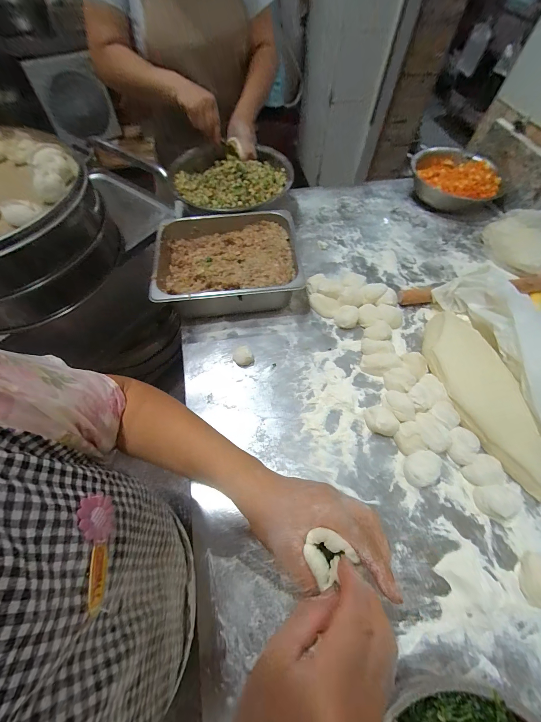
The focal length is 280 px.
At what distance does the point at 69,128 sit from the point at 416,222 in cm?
217.1

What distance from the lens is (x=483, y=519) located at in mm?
441

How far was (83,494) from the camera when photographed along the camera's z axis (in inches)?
9.13

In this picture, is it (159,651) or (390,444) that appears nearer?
(159,651)

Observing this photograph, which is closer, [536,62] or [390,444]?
[390,444]

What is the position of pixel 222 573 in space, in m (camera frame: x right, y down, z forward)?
(-0.075, 0.330, 0.430)

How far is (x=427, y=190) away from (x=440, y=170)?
0.516 ft

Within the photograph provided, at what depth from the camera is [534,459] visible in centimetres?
47.2

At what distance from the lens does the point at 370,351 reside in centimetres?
59.3

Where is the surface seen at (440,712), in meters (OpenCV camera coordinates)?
(0.182, 0.376, 0.297)

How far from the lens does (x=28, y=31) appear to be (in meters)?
1.259

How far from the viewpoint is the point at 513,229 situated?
2.416ft

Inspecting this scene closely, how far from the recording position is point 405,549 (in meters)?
0.422

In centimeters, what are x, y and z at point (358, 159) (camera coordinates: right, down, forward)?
(63.1, -144.7, 199.5)

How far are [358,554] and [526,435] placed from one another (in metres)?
0.463

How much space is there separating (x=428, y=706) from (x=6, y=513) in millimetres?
457

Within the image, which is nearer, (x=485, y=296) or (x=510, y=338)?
(x=510, y=338)

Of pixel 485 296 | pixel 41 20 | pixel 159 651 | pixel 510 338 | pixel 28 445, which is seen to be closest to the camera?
pixel 28 445

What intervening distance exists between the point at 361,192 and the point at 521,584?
1.033 meters

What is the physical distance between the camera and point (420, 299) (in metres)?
0.650

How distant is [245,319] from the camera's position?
65.8 centimetres

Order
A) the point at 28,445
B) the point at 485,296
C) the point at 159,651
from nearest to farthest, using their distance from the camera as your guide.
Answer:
the point at 28,445 < the point at 159,651 < the point at 485,296

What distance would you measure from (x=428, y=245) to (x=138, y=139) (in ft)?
5.729
